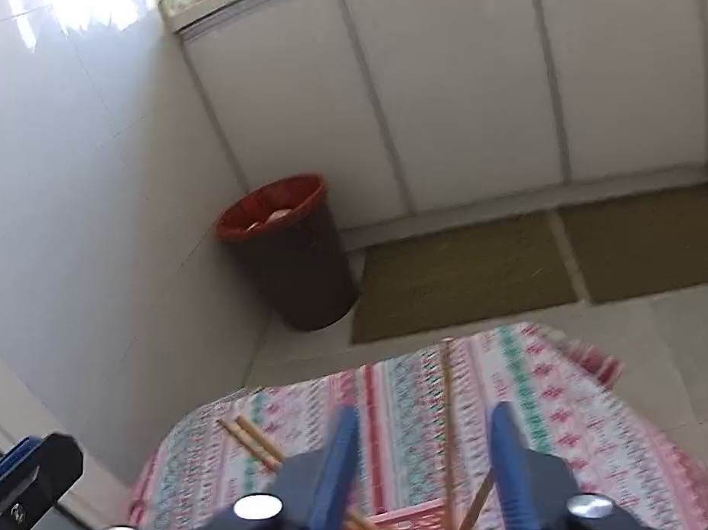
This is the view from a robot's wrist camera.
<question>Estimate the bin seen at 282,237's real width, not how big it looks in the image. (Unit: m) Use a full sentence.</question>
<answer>The physical width of the bin seen at 282,237 comes out to 0.218 metres.</answer>
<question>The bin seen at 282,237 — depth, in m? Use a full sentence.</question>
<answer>The bin seen at 282,237 is at a depth of 0.911 metres.</answer>
